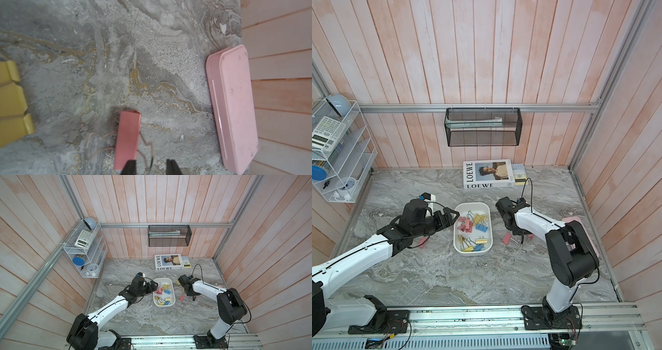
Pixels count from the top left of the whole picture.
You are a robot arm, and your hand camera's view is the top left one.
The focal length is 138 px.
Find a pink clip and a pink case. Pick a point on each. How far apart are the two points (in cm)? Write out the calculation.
Pink clip: pixel (127, 137), depth ~ 13.9 cm
Pink case: pixel (232, 108), depth ~ 22.0 cm
Gap in the image plane ~ 15.5 cm
Depth gap = 22.0 - 13.9 = 8.1 cm
Total distance = sqrt(gap in the image plane**2 + depth gap**2) = sqrt(15.5**2 + 8.1**2) = 17.5 cm
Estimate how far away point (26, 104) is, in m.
0.106
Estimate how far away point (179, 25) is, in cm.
19.3
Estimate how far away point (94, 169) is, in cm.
13.4
